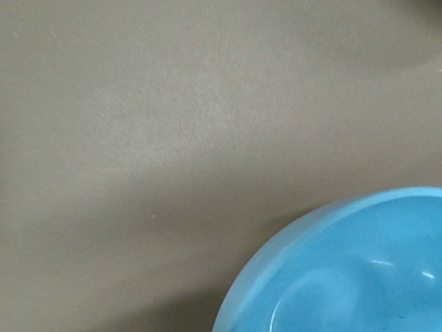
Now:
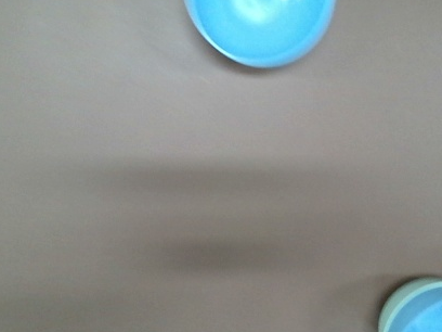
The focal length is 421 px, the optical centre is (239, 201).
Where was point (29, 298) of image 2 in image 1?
out of view
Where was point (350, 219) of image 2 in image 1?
out of view
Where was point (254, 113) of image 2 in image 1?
out of view
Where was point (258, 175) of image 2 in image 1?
out of view
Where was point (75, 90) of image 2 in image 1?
[216, 193]
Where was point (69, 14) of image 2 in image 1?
[155, 54]
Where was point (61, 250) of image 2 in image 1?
out of view
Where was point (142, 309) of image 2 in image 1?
out of view
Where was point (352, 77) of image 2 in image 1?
out of view
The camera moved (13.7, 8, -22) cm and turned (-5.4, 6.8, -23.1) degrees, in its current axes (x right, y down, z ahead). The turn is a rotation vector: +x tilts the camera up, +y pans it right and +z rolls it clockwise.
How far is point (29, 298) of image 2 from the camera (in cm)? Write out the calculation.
In image 1: out of view, so can't triangulate
Estimated depth ~ 46.8 cm
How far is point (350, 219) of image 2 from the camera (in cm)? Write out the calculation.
In image 1: out of view, so can't triangulate
Estimated depth ~ 49.4 cm
